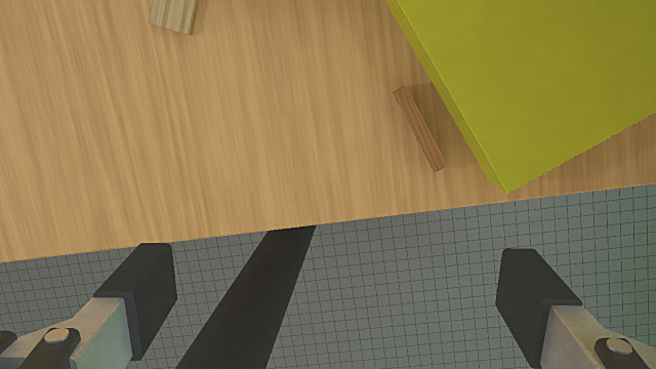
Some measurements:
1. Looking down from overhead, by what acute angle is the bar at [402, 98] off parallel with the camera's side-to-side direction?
61 degrees
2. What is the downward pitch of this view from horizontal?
77 degrees
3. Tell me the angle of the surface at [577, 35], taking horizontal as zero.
0 degrees
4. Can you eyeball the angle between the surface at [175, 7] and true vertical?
90 degrees
